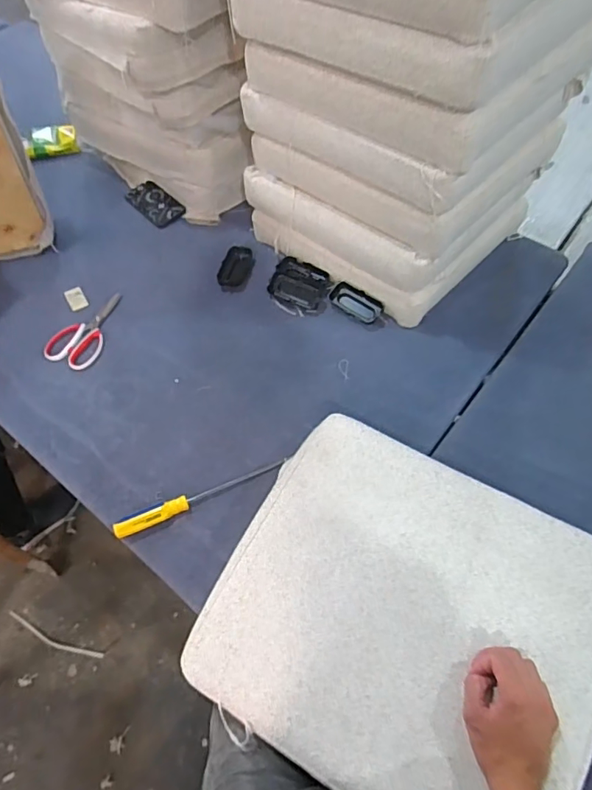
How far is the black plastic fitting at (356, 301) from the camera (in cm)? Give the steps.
Edges: (332, 289), (380, 318)
Real size ~ 11.1 cm
Size in the image = sqrt((380 - 332)**2 + (318 - 289)**2) = 56 px
Focal length ~ 490 px
Distance = focal length * real size / size in the image = 490 * 11.1 / 56 = 97.1 cm
